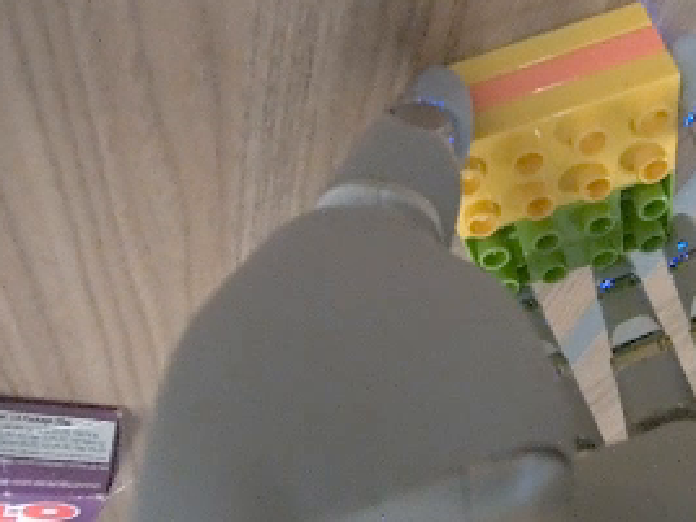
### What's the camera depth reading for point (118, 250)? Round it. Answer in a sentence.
The distance from the camera to point (118, 250) is 20 centimeters.

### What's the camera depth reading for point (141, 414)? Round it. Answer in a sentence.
The distance from the camera to point (141, 414) is 29 centimeters.

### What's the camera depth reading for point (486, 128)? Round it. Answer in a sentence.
The distance from the camera to point (486, 128) is 13 centimeters.

